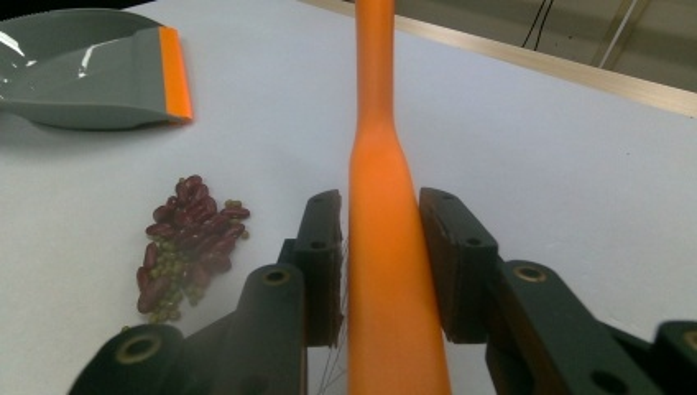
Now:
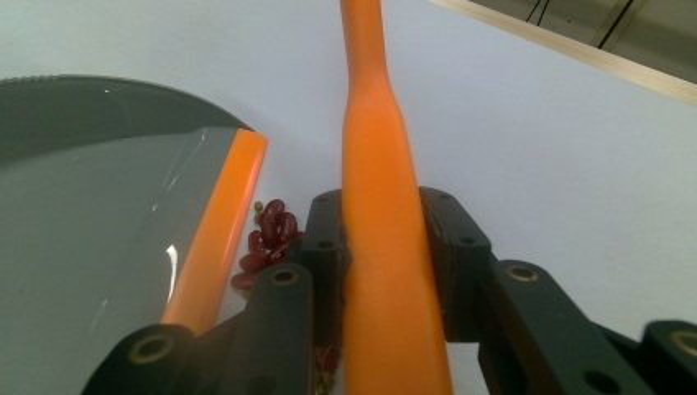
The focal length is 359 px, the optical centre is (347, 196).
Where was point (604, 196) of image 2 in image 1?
[485, 165]
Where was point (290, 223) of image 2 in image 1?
[201, 191]
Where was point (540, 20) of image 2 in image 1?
[540, 39]
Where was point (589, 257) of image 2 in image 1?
hidden
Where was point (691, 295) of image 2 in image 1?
[537, 237]
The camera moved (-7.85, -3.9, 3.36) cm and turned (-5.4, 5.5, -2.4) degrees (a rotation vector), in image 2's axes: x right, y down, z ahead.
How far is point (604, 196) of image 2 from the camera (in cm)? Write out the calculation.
Same point in image 1: (485, 165)
Lens distortion: small
With the camera's turn undone = (485, 165) rotated by (5.4, -5.5, 2.4) degrees = (450, 137)
Disparity in x = 450 − 604 = -154 px
Pixels from centre = 450 − 347 = 103 px
Depth = (focal length × move right − pixels from centre × move ahead) ÷ disparity = (359 × (-7.85) − 103 × 3.36) ÷ (-154) = (-2818.15 − 346.08) ÷ (-154) = -3164.23 ÷ (-154) = 20.5 cm
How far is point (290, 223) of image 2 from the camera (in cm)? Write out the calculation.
Same point in image 1: (201, 191)
Lens distortion: small
With the camera's turn undone = (201, 191) rotated by (5.4, -5.5, 2.4) degrees = (159, 149)
Disparity in x = 159 − 290 = -131 px
Pixels from centre = 159 − 347 = -188 px
Depth = (focal length × move right − pixels from centre × move ahead) ÷ disparity = (359 × (-7.85) − (-188) × 3.36) ÷ (-131) = (-2818.15 − (-631.68)) ÷ (-131) = -2186.47 ÷ (-131) = 16.7 cm
